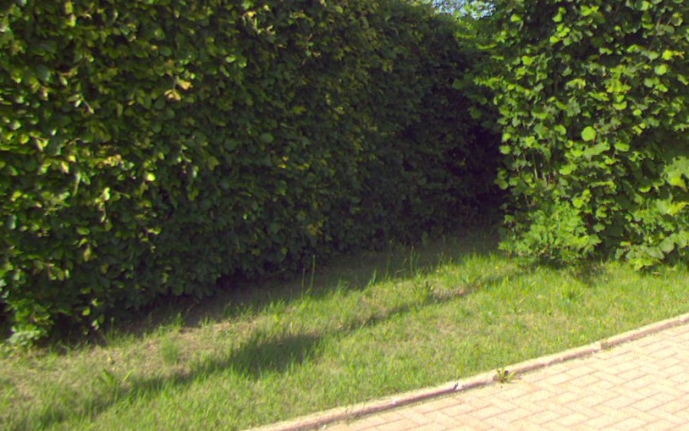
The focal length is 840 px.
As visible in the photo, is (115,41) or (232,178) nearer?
(115,41)

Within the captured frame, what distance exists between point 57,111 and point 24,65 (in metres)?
0.33

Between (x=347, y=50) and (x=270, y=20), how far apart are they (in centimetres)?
89

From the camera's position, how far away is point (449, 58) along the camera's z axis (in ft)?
27.1

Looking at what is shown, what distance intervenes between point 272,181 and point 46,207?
1623mm

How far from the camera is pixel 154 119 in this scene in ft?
16.3

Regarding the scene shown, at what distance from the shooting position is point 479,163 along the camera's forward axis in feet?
30.1

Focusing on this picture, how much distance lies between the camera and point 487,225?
946cm

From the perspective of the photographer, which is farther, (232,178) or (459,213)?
(459,213)

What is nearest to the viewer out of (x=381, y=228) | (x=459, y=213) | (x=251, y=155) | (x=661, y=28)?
(x=251, y=155)

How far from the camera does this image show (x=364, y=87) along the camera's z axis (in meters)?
6.75

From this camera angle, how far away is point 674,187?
7.29 metres

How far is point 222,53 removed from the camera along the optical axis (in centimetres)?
520

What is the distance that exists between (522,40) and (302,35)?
2459 millimetres

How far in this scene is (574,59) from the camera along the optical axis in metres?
6.98

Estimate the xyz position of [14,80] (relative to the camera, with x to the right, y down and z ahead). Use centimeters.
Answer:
(-171, -68, 442)

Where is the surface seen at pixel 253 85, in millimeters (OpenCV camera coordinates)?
(-600, -829, 5536)

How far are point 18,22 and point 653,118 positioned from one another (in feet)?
16.5

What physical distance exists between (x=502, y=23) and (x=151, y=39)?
3651mm

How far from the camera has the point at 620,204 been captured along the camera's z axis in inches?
284

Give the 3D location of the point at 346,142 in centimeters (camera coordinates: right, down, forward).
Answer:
(2, -54, 644)

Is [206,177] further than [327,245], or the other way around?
[327,245]

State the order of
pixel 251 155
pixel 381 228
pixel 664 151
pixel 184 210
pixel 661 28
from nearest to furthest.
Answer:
pixel 184 210 < pixel 251 155 < pixel 661 28 < pixel 664 151 < pixel 381 228
